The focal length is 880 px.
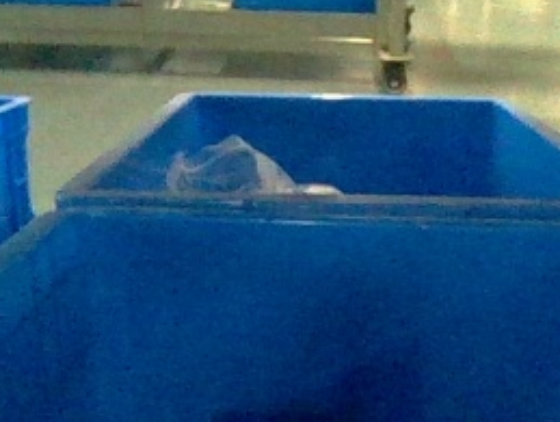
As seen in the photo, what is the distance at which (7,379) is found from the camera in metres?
0.39

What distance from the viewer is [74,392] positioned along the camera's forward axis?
46.9cm

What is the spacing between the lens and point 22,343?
40.3 cm

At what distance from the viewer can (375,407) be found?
0.49m
